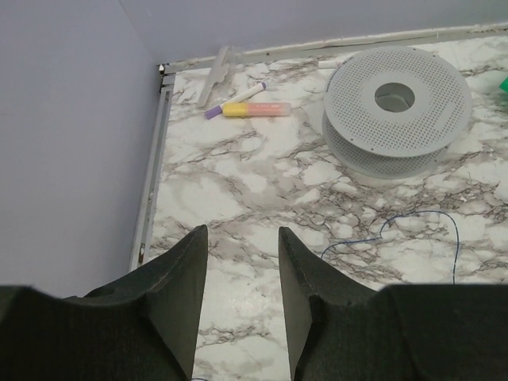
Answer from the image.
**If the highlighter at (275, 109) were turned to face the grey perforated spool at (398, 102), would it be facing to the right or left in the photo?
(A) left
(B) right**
B

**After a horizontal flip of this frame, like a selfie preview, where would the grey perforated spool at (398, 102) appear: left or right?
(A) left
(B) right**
A

